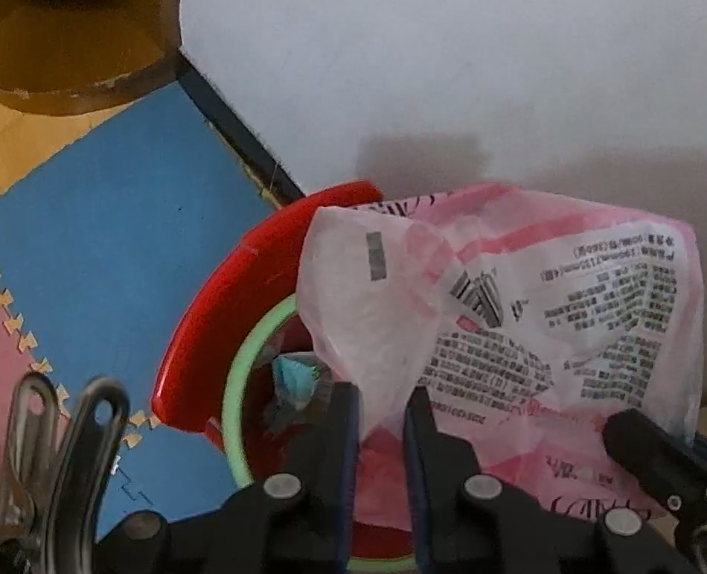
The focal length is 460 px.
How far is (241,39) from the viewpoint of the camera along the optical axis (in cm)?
57.8

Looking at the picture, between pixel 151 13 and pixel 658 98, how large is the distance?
2.627ft

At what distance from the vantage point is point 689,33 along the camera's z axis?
7.53 inches

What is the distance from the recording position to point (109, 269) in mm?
749

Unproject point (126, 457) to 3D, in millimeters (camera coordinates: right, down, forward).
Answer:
(-402, 299, 695)

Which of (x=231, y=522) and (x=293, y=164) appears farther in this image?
(x=293, y=164)

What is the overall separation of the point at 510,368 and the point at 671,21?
0.815 ft

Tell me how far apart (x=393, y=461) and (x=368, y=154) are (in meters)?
0.48

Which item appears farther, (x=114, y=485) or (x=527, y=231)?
(x=114, y=485)

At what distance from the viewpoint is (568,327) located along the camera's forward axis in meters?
0.14

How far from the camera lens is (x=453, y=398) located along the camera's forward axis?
130 mm

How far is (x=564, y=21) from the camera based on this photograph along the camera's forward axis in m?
0.26

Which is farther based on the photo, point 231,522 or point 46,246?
point 46,246

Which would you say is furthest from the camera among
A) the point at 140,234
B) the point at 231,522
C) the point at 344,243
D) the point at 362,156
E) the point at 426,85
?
the point at 140,234

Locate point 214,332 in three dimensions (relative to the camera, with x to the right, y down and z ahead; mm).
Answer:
(-111, 36, 352)

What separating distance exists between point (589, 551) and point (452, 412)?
0.222 feet

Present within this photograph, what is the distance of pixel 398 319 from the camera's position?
13.8 cm

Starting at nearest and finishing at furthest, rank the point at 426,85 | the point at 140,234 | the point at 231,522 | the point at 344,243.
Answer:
1. the point at 231,522
2. the point at 344,243
3. the point at 426,85
4. the point at 140,234

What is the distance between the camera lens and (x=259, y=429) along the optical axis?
1.476ft

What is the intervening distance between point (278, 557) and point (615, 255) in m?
0.13

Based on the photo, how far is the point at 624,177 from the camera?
0.31 meters

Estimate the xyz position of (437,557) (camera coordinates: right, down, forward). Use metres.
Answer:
(0.014, 0.046, 0.067)

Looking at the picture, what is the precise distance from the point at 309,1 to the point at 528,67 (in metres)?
0.26
